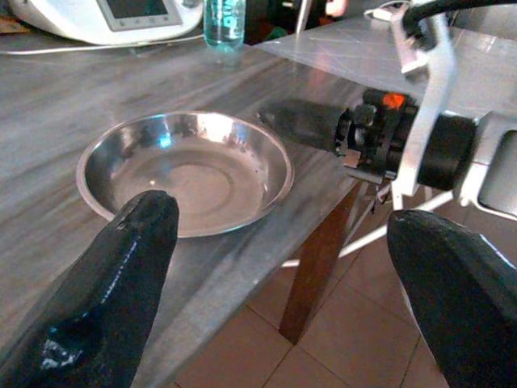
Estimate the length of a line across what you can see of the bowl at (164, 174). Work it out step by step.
Real size ≈ 16.6 cm
Edges: (77, 174), (293, 174)
Apparent size = 293 - 77 = 216 px
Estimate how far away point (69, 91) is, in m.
0.374
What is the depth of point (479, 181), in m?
0.176
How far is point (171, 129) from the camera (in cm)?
31.6
